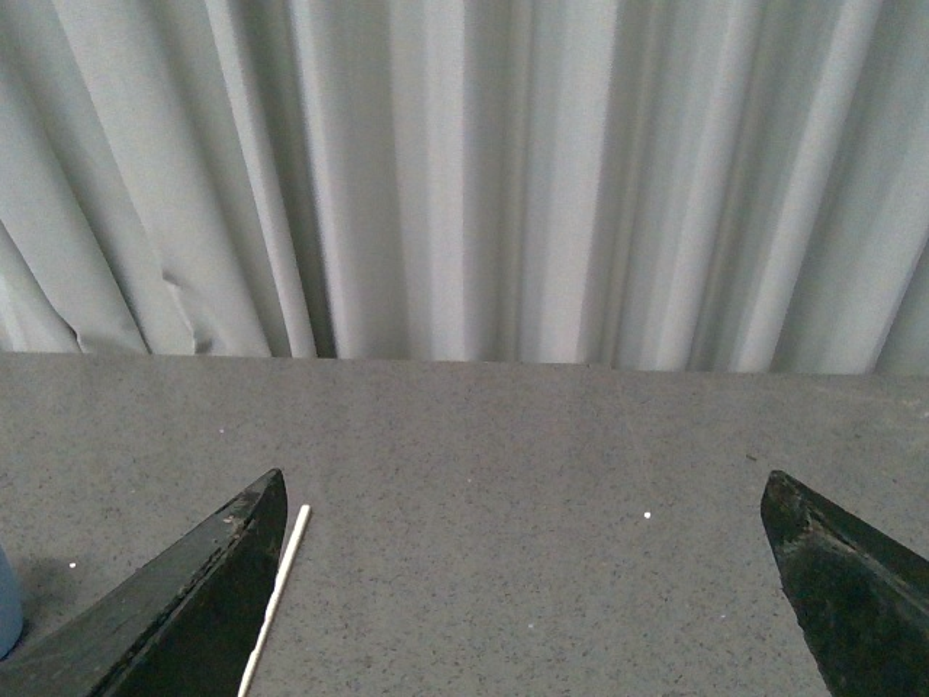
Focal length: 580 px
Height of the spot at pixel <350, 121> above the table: 10.5 in
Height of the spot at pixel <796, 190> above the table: 8.0 in
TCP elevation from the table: 11.3 in
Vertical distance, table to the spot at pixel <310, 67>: 12.5 in
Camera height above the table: 14.1 in
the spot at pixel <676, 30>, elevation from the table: 13.6 in
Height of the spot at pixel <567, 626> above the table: 0.0 in
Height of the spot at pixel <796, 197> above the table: 7.7 in
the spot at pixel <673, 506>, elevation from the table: 0.0 in
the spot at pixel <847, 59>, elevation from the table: 12.7 in
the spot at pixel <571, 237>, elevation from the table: 5.8 in
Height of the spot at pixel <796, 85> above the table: 11.8 in
